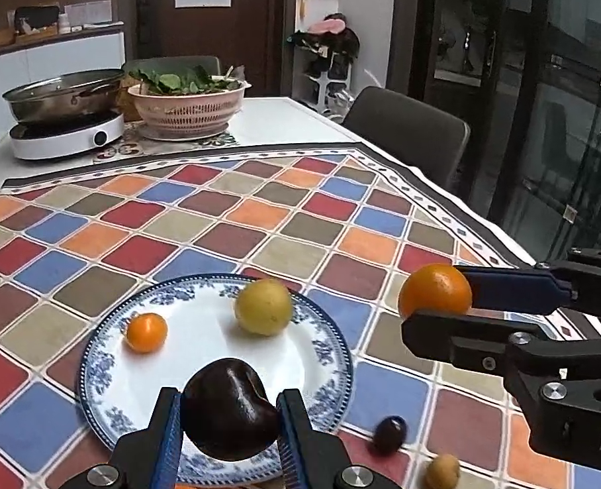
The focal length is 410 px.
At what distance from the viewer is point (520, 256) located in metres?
0.537

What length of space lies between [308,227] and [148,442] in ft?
1.479

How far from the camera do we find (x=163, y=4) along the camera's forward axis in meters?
1.931

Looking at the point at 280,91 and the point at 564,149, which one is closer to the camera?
the point at 564,149

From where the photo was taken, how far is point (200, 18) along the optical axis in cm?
206.7

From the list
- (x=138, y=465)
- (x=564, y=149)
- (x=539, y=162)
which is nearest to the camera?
(x=138, y=465)

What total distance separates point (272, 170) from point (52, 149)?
41.0 centimetres

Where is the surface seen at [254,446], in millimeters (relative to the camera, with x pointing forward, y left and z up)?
(100, 11, -54)

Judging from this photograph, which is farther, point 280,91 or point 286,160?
point 280,91

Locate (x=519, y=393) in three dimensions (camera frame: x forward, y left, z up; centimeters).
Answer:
(10.0, -6.5, -4.0)

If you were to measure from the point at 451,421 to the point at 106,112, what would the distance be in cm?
77.4

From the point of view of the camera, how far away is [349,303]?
40.2 centimetres

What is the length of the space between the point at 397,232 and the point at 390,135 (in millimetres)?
428

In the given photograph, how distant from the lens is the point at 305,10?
6.980 ft

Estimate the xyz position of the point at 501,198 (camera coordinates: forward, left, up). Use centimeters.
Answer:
(151.2, -82.2, 20.5)

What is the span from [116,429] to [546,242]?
5.133 feet

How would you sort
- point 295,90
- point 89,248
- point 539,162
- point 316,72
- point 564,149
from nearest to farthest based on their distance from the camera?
point 89,248 → point 564,149 → point 539,162 → point 316,72 → point 295,90

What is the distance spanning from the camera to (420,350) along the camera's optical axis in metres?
0.142

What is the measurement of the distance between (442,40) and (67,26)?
2.179m

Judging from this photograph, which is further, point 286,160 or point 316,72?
point 316,72

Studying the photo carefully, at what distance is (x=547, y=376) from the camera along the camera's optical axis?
0.097 m

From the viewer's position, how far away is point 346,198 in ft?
2.013

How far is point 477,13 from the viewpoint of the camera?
7.582 feet
